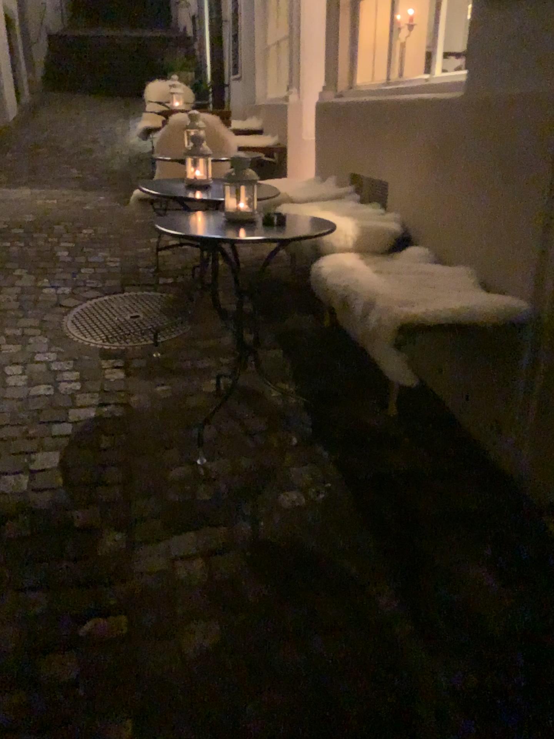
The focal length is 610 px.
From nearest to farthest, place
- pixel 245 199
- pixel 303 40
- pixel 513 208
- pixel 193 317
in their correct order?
pixel 513 208
pixel 245 199
pixel 193 317
pixel 303 40

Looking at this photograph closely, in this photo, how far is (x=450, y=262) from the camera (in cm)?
216

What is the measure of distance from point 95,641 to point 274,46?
4.61m

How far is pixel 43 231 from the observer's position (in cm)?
434

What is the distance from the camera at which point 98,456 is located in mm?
2115

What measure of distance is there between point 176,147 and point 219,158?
2.62ft

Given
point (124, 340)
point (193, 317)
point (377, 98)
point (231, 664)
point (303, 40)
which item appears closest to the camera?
point (231, 664)

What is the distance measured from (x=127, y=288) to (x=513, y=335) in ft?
7.81

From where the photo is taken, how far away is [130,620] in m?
1.52

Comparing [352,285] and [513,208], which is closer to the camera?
[513,208]

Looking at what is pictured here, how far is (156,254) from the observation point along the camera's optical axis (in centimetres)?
411

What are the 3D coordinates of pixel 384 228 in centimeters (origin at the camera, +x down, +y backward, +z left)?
(-55, -250, -44)

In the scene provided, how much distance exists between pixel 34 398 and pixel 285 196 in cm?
167

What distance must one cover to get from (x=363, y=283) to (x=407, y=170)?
2.27 ft

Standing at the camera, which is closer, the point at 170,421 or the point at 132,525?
the point at 132,525

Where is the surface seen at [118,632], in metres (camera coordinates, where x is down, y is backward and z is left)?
(0.66, -1.49, 0.39)

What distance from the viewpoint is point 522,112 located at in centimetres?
169

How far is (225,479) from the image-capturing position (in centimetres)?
200

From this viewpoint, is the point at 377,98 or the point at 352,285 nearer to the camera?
the point at 352,285

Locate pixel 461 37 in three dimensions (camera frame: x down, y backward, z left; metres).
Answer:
(-1.28, -2.39, -0.73)

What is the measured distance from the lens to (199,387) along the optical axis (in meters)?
2.56

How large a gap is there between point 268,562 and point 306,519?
0.19 meters

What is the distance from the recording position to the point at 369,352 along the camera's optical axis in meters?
1.89
